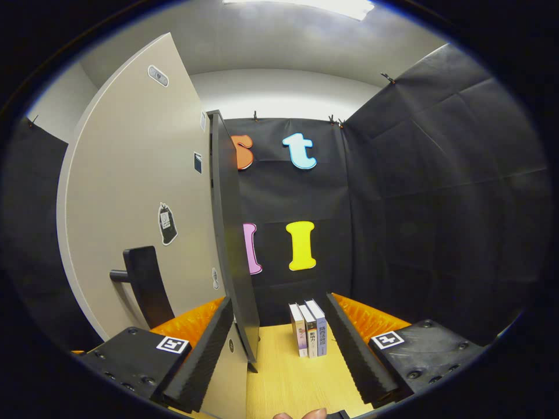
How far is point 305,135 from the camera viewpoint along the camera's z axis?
110.0 centimetres

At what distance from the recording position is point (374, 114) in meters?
0.77

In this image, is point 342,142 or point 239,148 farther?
point 342,142

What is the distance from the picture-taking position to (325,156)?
1099 millimetres

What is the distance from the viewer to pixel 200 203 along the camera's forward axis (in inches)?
12.91

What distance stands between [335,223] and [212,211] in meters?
0.82

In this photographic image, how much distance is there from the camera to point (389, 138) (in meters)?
0.70

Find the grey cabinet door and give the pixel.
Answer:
(134, 192)

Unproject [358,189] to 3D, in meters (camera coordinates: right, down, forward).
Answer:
(0.460, -0.133, 1.005)

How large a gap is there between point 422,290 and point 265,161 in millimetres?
1065

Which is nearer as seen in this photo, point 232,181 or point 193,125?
point 193,125

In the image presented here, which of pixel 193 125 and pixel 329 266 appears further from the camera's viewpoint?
pixel 329 266

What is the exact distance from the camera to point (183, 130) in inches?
9.92

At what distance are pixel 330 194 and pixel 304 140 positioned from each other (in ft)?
1.35

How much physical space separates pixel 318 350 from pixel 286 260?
58.0cm

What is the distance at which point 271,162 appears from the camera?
1.02 meters

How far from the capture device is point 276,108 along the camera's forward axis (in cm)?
111.6

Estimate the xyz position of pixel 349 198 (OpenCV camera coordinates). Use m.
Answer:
(0.433, -0.081, 1.092)
